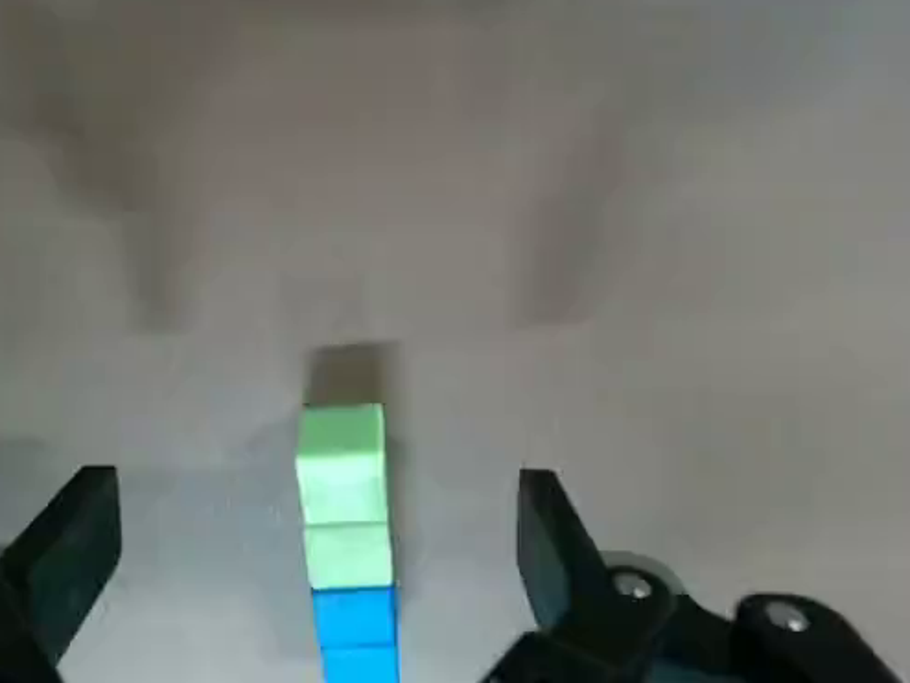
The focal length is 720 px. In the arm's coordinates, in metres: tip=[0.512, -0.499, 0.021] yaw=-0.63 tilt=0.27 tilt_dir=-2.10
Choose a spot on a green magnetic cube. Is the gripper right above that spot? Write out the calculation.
Green magnetic cube: at (341, 459)
Going straight down, the gripper lands at: (323, 469)
Gap right in the picture ≈ 0.004 m
Gap up in the picture ≈ 0.003 m
Picture right, in the arm's axes = (cos(yaw), sin(yaw)) = (cos(-0.63), sin(-0.63)) = (0.808, -0.589)
Picture up, in the arm's axes = (-sin(yaw), cos(yaw)) = (0.589, 0.808)
Move = gap right * picture right + gap up * picture up = 0.004 * (0.808, -0.589) + 0.003 * (0.589, 0.808) = (0.005, 0.000) m
New position = tip + move = (0.512, -0.499) + (0.005, 0.000) = (0.517, -0.499) m
Length of the move = sqrt(0.005^2 + 0.000^2) = 0.005 m
Lined up (within 0.02 m)? 0.005 < 0.02, so yes
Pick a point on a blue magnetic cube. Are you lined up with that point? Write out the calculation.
Blue magnetic cube: at (358, 625)
Going straight down, the gripper lands at: (323, 469)
Gap right in the picture ≈ 0.008 m
Gap up in the picture ≈ -0.048 m
Picture right, in the arm's axes = (cos(yaw), sin(yaw)) = (cos(-0.63), sin(-0.63)) = (0.808, -0.589)
Picture up, in the arm's axes = (-sin(yaw), cos(yaw)) = (0.589, 0.808)
Move = gap right * picture right + gap up * picture up = 0.008 * (0.808, -0.589) + (-0.048) * (0.589, 0.808) = (-0.022, -0.043) m
New position = tip + move = (0.512, -0.499) + (-0.022, -0.043) = (0.490, -0.542) m
Length of the move = sqrt((-0.022)^2 + (-0.043)^2) = 0.048 m
Lined up (within 0.02 m)? 0.048 >= 0.02, so no
